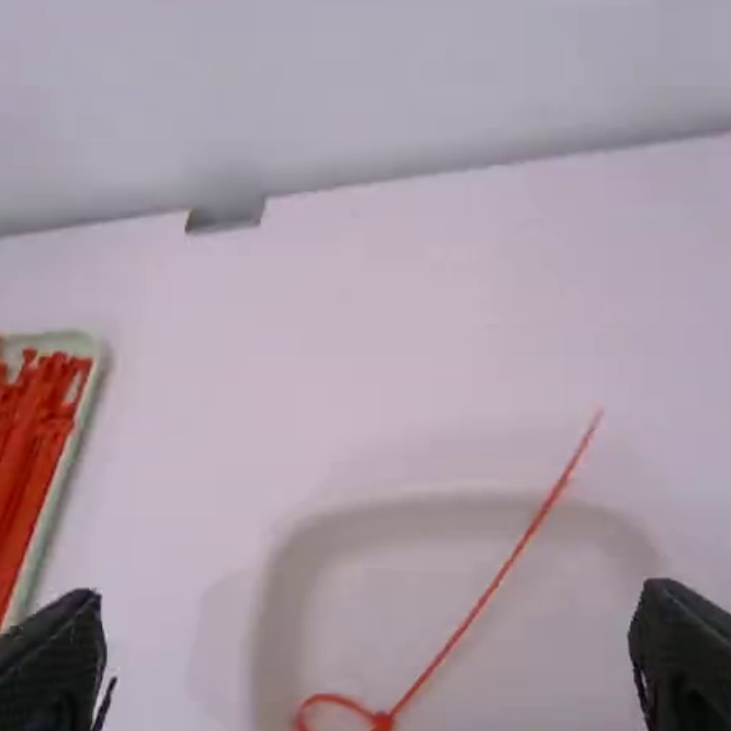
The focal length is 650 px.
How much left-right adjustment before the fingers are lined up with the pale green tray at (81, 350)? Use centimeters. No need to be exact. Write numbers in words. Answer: Twenty-one centimetres to the left.
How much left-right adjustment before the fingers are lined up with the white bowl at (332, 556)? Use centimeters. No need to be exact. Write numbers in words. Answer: Two centimetres to the left.
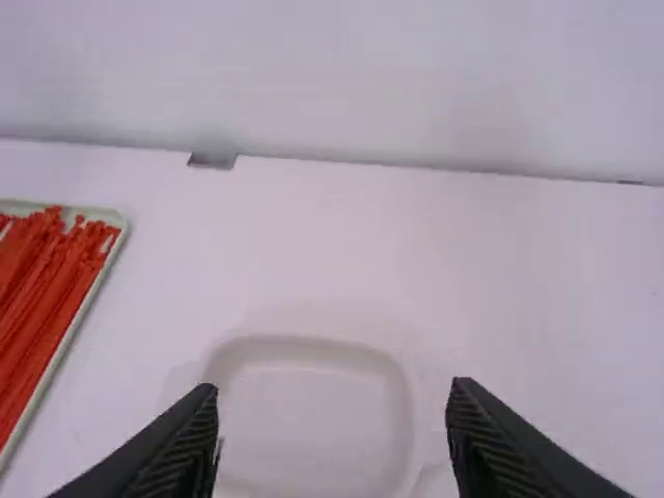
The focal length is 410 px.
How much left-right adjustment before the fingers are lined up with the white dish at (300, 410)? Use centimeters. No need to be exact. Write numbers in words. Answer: Three centimetres to the left.
